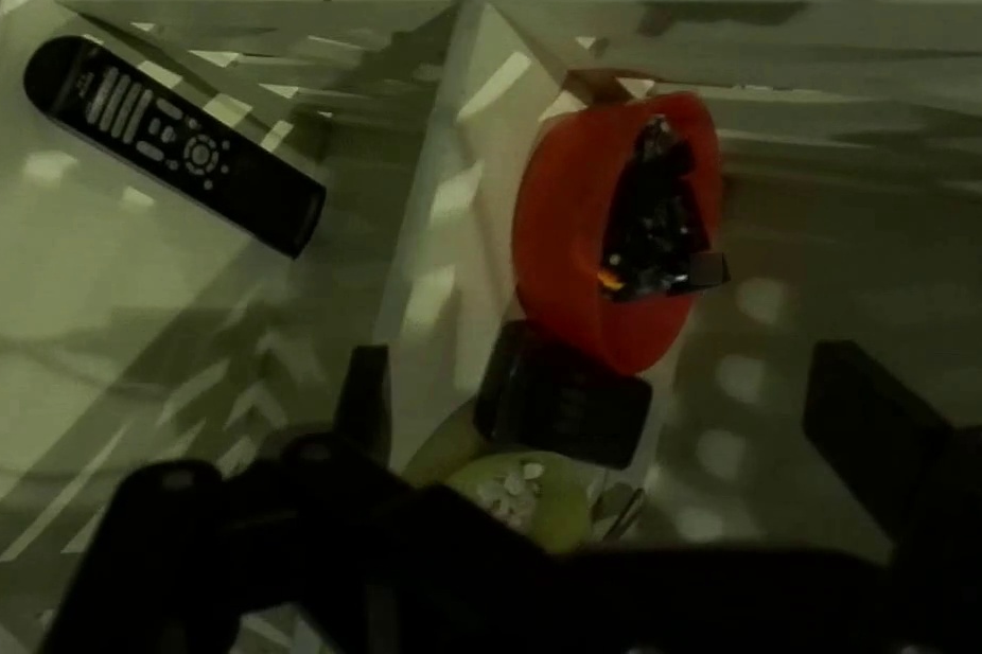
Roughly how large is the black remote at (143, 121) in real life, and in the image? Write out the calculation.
Real size ≈ 23.0 cm
Opposite edges: (33, 57), (316, 222)
Apparent size = sqrt((316 - 33)^2 + (222 - 57)^2) = 328 px
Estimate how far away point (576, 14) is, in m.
0.26
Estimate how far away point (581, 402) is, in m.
0.35
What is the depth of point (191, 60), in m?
0.52
